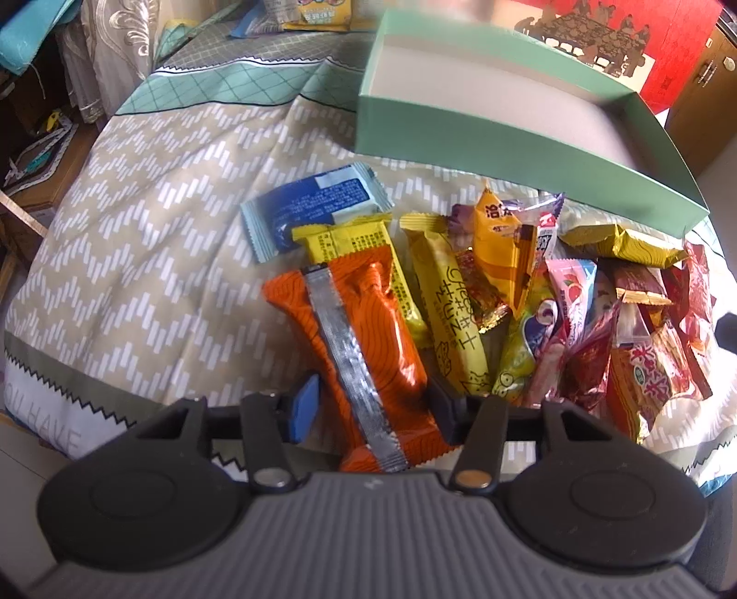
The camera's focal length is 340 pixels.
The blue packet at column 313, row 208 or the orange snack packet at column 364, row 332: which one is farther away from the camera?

the blue packet

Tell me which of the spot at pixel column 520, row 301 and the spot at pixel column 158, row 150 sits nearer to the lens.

the spot at pixel column 520, row 301

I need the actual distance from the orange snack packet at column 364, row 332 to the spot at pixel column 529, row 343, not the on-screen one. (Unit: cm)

about 10.3 cm

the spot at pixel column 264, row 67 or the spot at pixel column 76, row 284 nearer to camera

the spot at pixel column 76, row 284

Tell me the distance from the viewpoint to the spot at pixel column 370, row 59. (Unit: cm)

about 24.2 cm

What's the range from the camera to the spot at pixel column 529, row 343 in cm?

about 18.4 cm

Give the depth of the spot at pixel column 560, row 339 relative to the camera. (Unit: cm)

about 17.9 cm

